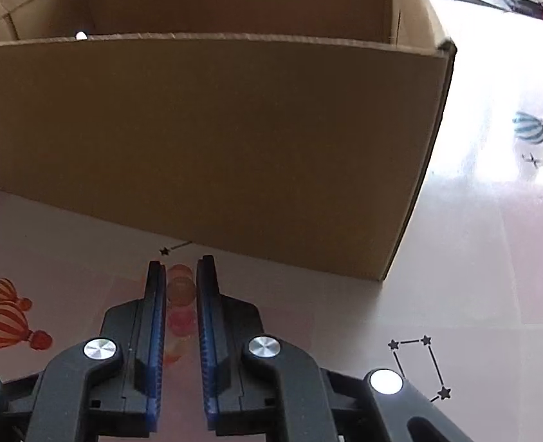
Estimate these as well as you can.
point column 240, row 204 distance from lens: 16.0 cm.
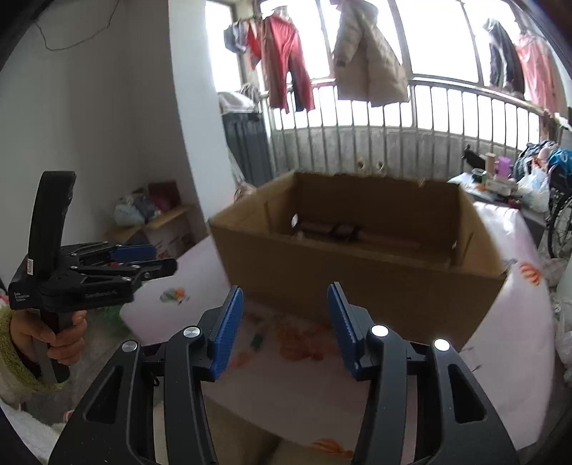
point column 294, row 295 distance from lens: 22.3 cm.
